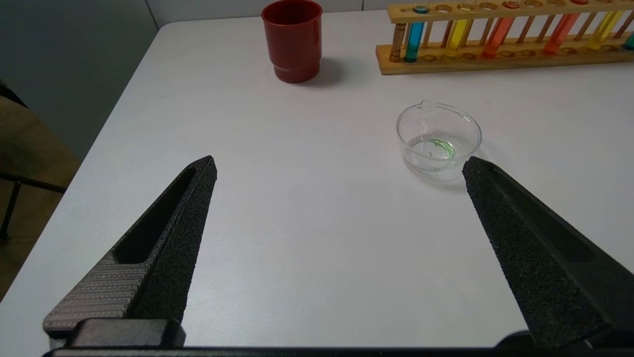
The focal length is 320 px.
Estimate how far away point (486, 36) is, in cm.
47.6
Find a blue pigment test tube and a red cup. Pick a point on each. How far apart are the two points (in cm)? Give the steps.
Blue pigment test tube: at (417, 28), depth ≈ 42.8 cm
Red cup: at (291, 16), depth ≈ 46.4 cm
Offset across the image ≈ 17.5 cm
Depth offset = 46.4 - 42.8 = 3.6 cm
Straight-line distance = sqrt(offset across the image^2 + depth offset^2) = sqrt(17.5^2 + 3.6^2) = 17.9 cm
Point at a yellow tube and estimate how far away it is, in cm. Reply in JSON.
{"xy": [604, 29], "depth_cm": 45.0}
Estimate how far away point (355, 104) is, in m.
0.44
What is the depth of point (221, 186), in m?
0.36
